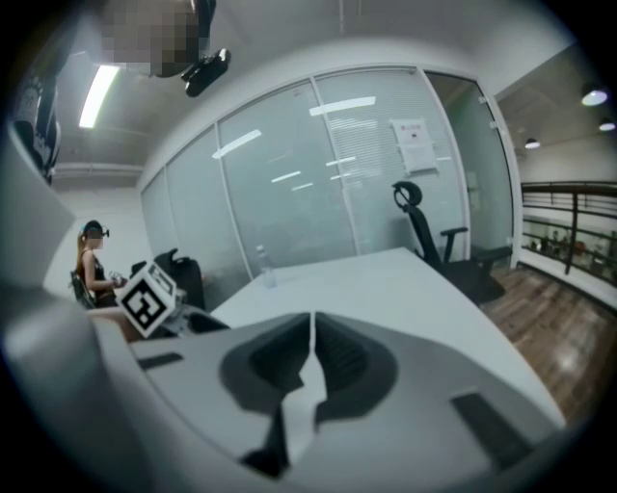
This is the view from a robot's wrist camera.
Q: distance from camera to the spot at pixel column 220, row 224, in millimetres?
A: 1362 mm
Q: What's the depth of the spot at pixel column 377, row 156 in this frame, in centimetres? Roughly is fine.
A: 98 cm
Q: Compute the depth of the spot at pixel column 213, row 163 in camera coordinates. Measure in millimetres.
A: 1232 mm
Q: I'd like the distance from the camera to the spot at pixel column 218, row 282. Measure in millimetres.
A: 1544 mm
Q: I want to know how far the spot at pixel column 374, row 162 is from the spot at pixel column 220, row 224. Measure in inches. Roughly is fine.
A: 62 in
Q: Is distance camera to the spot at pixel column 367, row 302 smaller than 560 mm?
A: yes
